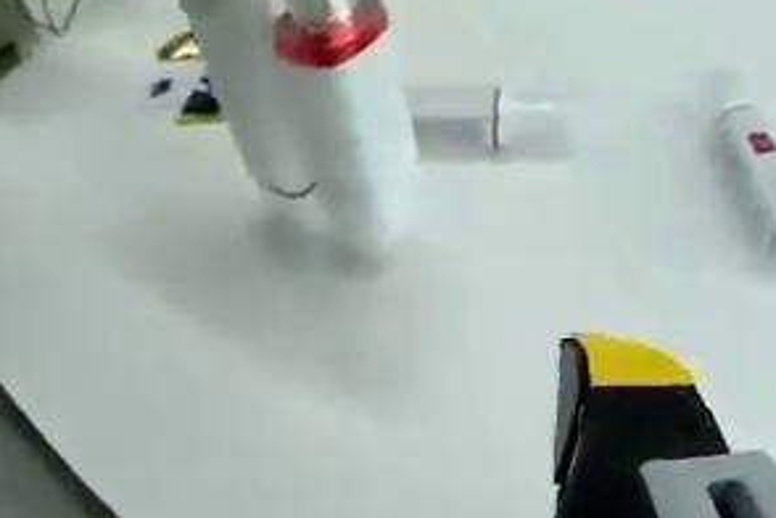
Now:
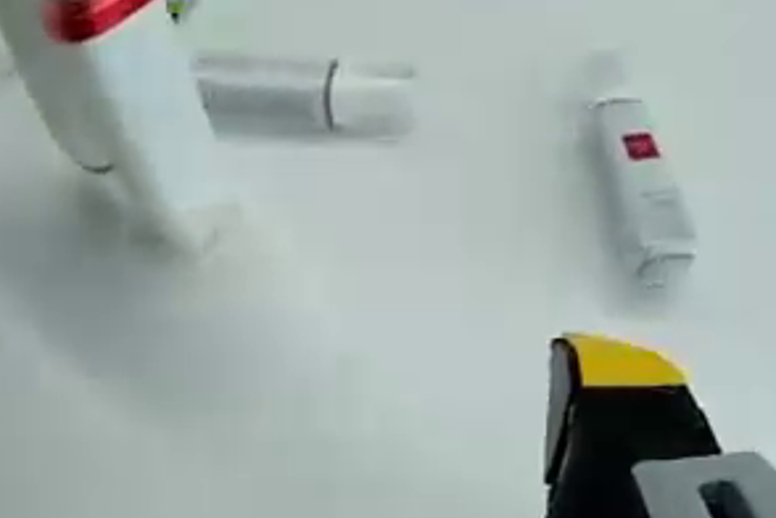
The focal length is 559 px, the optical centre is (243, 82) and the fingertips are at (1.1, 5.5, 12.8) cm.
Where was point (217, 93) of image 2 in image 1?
[415, 119]
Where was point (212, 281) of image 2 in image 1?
[400, 291]
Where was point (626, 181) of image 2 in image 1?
[757, 174]
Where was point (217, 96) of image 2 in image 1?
[415, 122]
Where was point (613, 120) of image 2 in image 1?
[739, 124]
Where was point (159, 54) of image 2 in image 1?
[386, 81]
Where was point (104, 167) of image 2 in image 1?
[302, 191]
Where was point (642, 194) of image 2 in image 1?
[770, 182]
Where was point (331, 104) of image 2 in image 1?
[497, 127]
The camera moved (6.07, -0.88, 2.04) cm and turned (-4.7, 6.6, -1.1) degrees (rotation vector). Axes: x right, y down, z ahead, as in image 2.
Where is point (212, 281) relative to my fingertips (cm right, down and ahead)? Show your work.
Same point in image 1: (400, 291)
Lens distortion: too large to triangulate
Depth ≈ 23.3 cm
Right of the camera ≈ -1.4 cm
Down from the camera ≈ 8.7 cm
Offset = (right, down, depth) − fingertips = (-1.4, 8.7, 23.3) − (1.1, 5.5, 12.8) = (-2.5, 3.2, 10.5) cm
Between the fingers? no
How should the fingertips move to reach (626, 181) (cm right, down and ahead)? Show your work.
Same point in image 1: (757, 174)
Lens distortion: too large to triangulate
Depth ≈ 18.1 cm
Right of the camera ≈ 15.1 cm
Down from the camera ≈ 3.9 cm
Offset = (right, down, depth) − fingertips = (15.1, 3.9, 18.1) − (1.1, 5.5, 12.8) = (14.0, -1.6, 5.3) cm
Between the fingers? no
